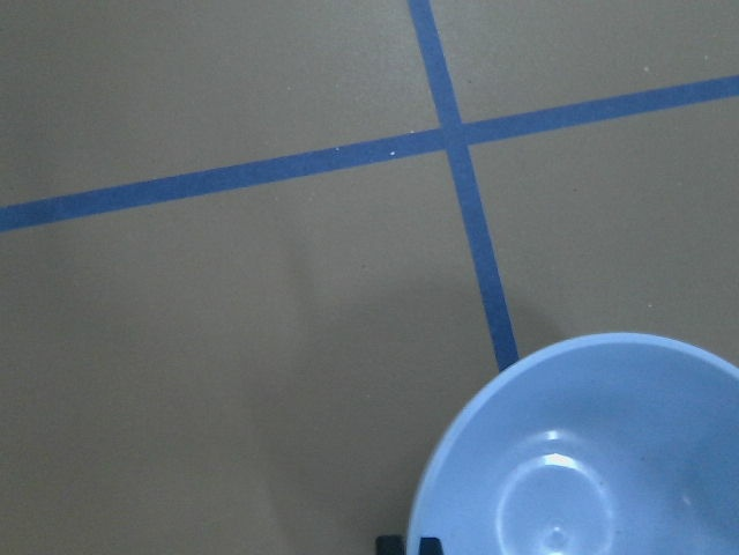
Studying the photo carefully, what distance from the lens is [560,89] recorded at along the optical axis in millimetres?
241

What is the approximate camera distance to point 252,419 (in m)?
0.212

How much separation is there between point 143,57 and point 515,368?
19.4 cm

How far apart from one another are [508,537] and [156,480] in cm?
13.5

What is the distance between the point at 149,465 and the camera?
20.6 centimetres

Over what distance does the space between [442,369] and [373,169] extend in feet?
0.292

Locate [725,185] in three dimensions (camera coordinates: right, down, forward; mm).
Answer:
(163, -43, 245)

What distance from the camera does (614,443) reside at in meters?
0.197

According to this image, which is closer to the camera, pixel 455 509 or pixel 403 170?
pixel 455 509

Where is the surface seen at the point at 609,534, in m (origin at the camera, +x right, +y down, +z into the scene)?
(0.090, 0.095, 0.200)

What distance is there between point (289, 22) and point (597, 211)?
0.158m

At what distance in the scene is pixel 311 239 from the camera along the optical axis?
0.222 m

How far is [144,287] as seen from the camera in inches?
8.41

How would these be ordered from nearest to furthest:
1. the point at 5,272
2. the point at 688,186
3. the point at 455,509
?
the point at 455,509 → the point at 5,272 → the point at 688,186

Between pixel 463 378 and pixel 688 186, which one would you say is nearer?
pixel 463 378

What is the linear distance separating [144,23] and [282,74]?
0.200 ft

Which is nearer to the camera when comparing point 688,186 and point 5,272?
point 5,272

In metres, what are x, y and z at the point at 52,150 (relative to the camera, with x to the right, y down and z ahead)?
(-0.128, -0.052, 0.216)

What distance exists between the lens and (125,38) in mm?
224

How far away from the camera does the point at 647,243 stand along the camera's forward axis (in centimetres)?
23.7

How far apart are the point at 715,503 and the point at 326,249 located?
0.557 ft

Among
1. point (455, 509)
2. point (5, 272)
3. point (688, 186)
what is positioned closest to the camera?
point (455, 509)

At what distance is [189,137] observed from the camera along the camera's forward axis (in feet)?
0.728
